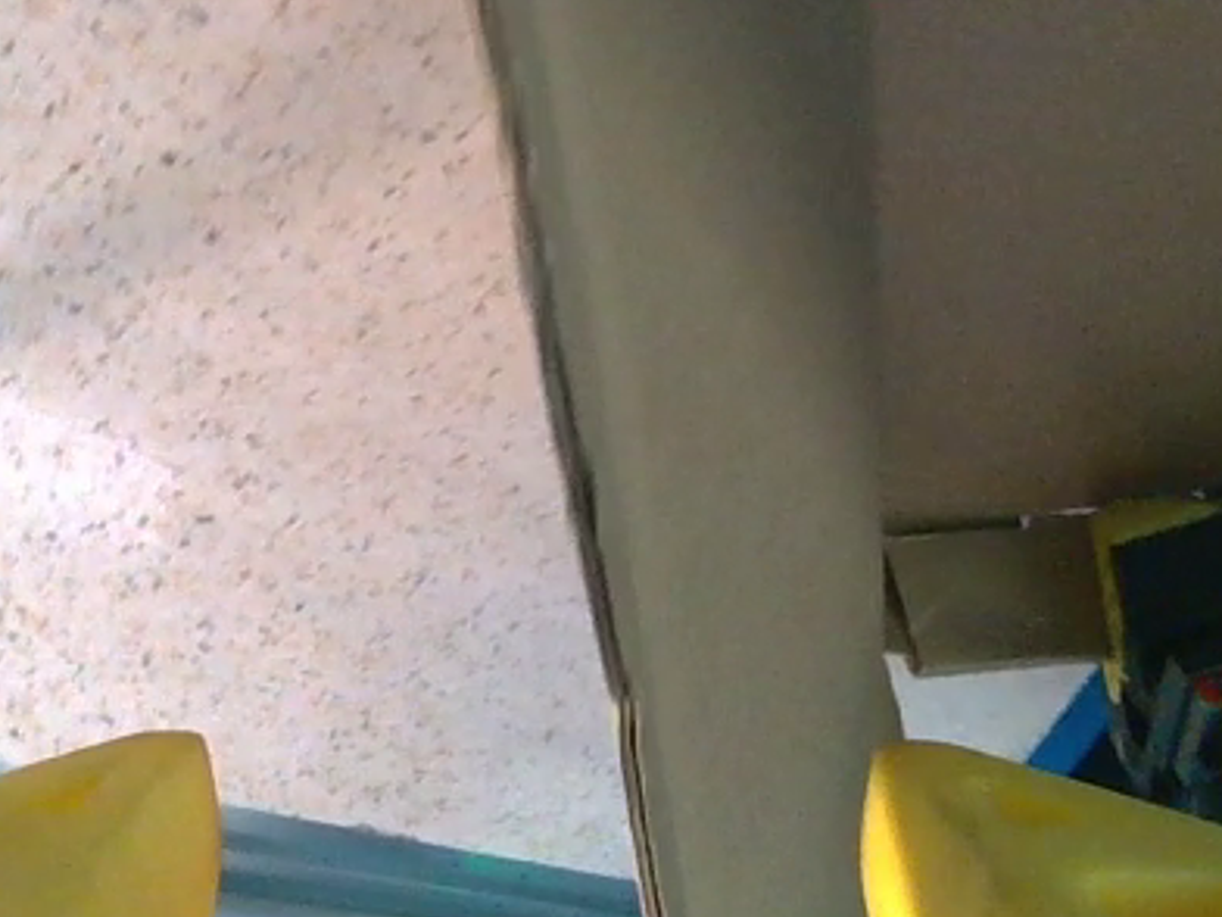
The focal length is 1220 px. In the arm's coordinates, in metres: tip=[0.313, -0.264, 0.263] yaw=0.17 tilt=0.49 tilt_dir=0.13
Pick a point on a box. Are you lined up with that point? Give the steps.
Box: at (1002, 60)
Where the gripper would land: (50, 68)
Offset right in the image ≈ 0.213 m
Offset up in the image ≈ -0.004 m
Image right, in the arm's axes = (cos(yaw), sin(yaw)) = (cos(0.17), sin(0.17)) = (0.986, 0.169)
Image up, in the arm's axes = (-sin(yaw), cos(yaw)) = (-0.169, 0.986)
Move = offset right × image right + offset up × image up = 0.213 × (0.986, 0.169) + (-0.004) × (-0.169, 0.986) = (0.211, 0.032) m
New position = tip + move = (0.313, -0.264) + (0.211, 0.032) = (0.524, -0.232) m
Length of the move = √(0.211² + 0.032²) = 0.213 m
Lined up (within 0.02 m)? 0.213 ≥ 0.02, so no
